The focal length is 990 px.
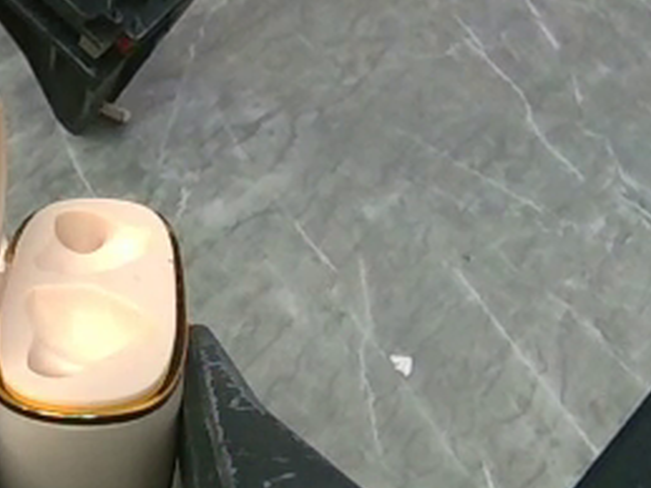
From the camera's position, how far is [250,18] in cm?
52.4

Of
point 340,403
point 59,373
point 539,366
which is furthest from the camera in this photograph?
point 539,366

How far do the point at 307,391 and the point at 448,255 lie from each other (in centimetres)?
9.8

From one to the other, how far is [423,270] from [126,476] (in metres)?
0.325

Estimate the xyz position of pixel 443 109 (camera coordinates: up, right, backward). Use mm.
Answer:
(66, 56, -500)

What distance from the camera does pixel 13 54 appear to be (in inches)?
18.47

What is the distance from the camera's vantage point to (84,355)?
11.1 cm

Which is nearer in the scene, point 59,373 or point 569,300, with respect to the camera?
point 59,373

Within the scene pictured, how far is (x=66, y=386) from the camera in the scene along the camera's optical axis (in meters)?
0.101

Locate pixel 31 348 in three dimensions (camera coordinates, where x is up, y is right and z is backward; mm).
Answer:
(-12, -33, -107)

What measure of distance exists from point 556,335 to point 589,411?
0.114 ft

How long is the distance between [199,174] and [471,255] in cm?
12.1

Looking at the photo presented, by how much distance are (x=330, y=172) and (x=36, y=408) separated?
0.361m

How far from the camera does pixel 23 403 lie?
0.099 metres

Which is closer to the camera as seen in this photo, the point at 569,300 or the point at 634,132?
the point at 569,300

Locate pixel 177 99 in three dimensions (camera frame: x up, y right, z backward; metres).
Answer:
(0.069, -0.072, -0.468)

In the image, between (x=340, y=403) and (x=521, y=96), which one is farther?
(x=521, y=96)

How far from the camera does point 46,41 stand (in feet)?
1.249

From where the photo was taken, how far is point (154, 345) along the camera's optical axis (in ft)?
0.361

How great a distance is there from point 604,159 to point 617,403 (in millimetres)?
143

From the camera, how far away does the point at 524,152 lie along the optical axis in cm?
49.0

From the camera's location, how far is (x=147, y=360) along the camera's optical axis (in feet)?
0.352

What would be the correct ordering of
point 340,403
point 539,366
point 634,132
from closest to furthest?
point 340,403 < point 539,366 < point 634,132
